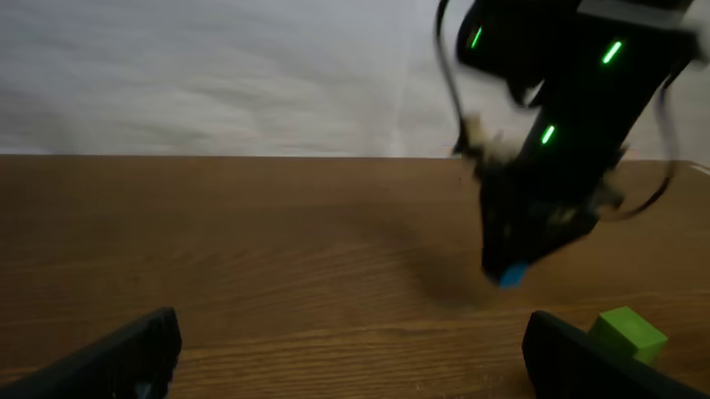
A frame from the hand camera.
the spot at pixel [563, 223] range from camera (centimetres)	25
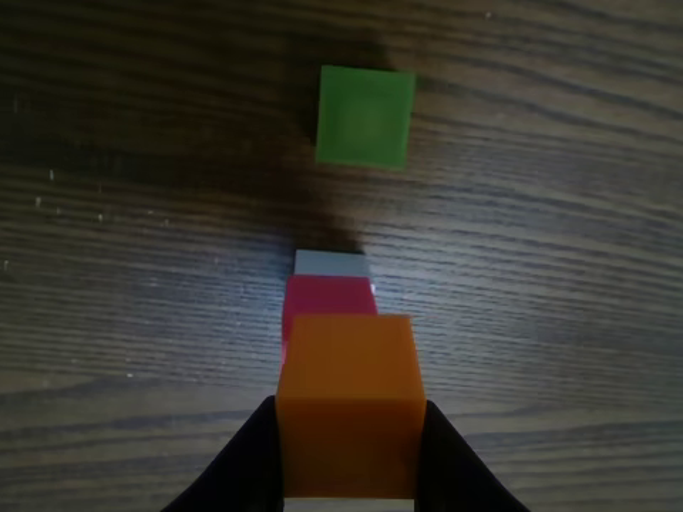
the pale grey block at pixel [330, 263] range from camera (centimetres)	16
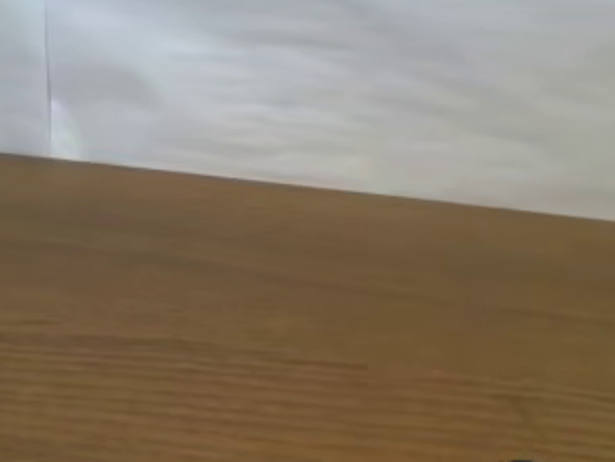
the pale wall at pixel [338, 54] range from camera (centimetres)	59
